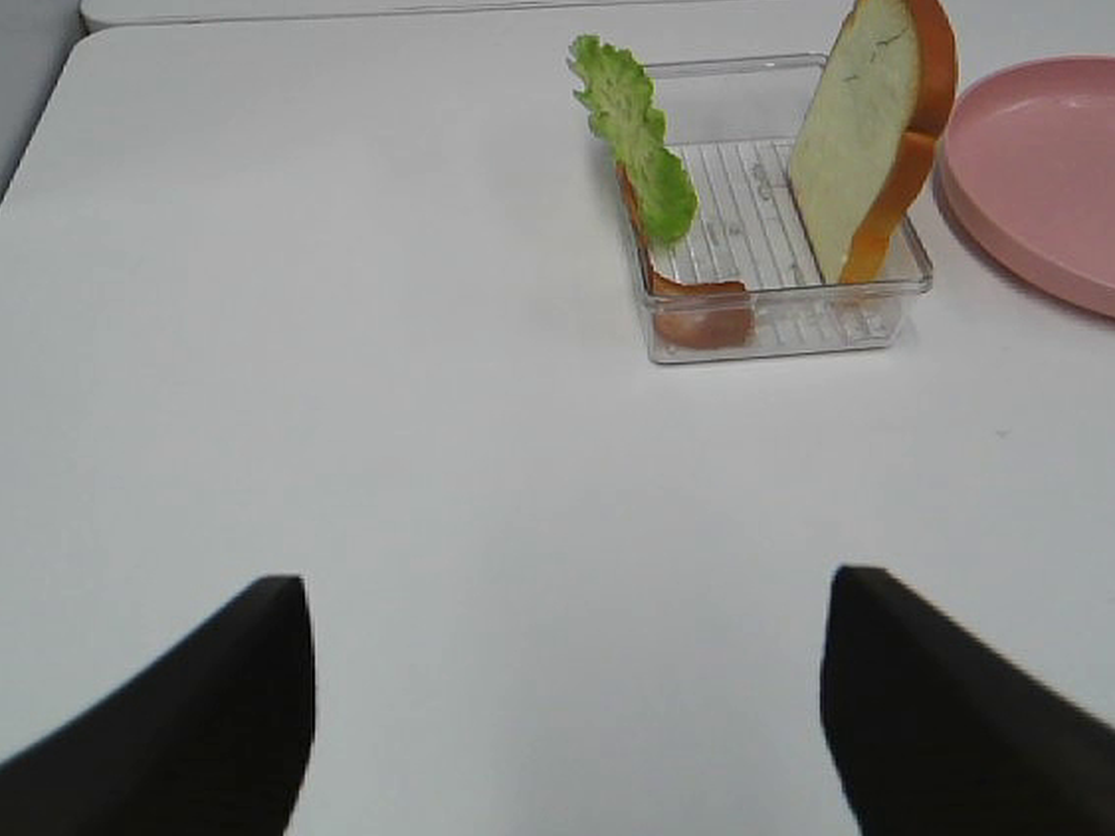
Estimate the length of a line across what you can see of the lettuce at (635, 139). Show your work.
Actual size ≈ 11.7 cm
Edge pixels: (590, 36), (679, 237)
Apparent size = √((679 − 590)² + (237 − 36)²) = 220 px
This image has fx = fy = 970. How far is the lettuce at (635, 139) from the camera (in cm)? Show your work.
Distance = focal length × actual size ÷ apparent size = 970 × 11.7 ÷ 220 = 51.6 cm
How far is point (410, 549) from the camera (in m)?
0.407
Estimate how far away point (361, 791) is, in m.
0.344
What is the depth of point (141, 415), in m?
0.454
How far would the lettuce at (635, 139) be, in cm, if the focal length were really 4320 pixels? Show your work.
Distance = focal length × actual size ÷ apparent size = 4320 × 11.7 ÷ 220 = 229.7 cm
